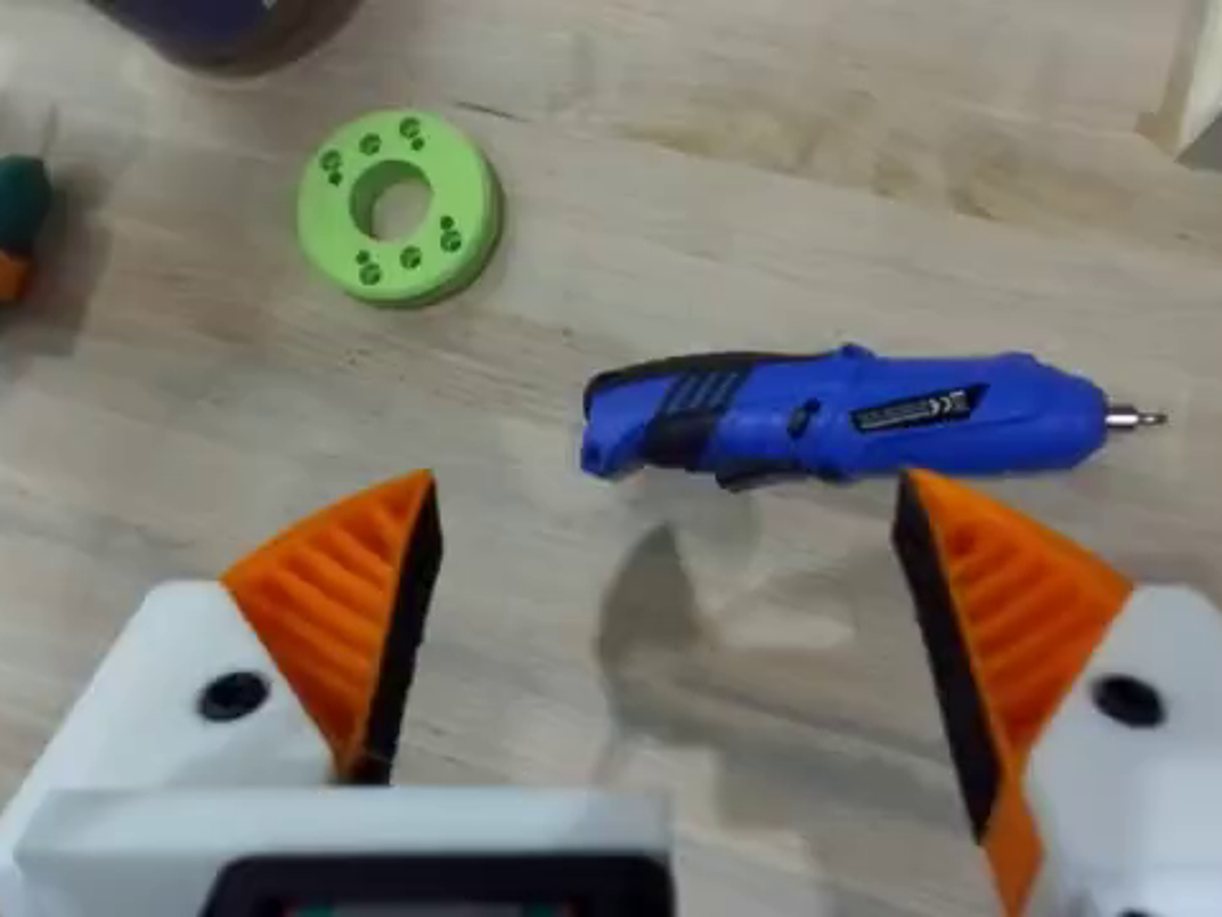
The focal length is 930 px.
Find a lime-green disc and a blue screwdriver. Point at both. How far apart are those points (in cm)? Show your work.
Lime-green disc: pixel (393, 149), depth ≈ 41.4 cm
Blue screwdriver: pixel (843, 416), depth ≈ 35.4 cm
Offset in the image plane ≈ 22.3 cm
Depth offset = 41.4 - 35.4 = 6.0 cm
Distance = √(offset in the image plane² + depth offset²) = √(22.3² + 6.0²) = 23.1 cm
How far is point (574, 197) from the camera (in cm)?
42.3
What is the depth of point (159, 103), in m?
0.454
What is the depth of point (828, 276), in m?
0.405
